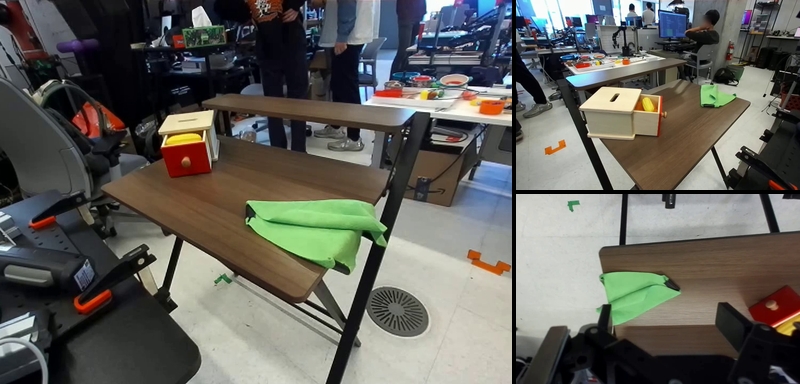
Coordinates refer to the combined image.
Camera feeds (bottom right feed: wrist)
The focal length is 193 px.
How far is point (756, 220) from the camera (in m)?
1.222
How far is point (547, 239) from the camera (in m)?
1.506
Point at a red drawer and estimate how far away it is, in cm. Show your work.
Position in the image: (786, 306)
Endpoints: (769, 295), (784, 320)
Apparent size = sqrt((784 - 769)^2 + (320 - 295)^2) = 29 px
Actual size ≈ 7.5 cm
Depth = focal length * actual size / apparent size = 193 * 7.5 / 29 = 49.9 cm
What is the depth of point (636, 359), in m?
0.084
